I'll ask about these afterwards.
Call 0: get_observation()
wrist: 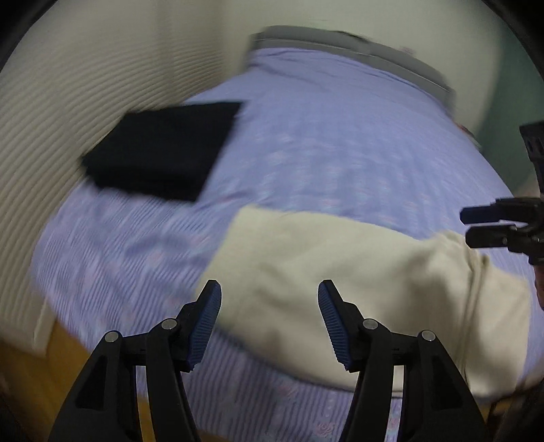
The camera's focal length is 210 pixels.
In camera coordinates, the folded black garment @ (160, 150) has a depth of 31.8 cm.
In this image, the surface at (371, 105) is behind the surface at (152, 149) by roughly 35.5 cm.
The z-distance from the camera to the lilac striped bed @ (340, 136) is 44.6 cm.
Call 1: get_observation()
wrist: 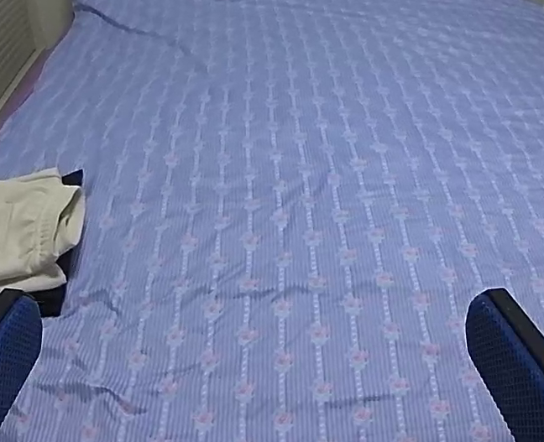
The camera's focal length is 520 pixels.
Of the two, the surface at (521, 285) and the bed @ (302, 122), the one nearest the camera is the surface at (521, 285).
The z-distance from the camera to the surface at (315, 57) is 129.8 cm.
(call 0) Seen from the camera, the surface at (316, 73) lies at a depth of 94.3 cm.
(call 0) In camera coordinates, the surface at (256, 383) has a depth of 17.2 cm.
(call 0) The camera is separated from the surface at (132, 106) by 94.9 cm.
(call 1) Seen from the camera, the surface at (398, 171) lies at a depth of 96.0 cm.
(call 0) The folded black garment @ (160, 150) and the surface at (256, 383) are 37.9 cm apart.
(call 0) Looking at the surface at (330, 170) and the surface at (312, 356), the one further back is the surface at (330, 170).
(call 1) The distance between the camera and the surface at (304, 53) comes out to 131.7 cm.
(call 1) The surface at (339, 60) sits 127.6 cm from the camera.
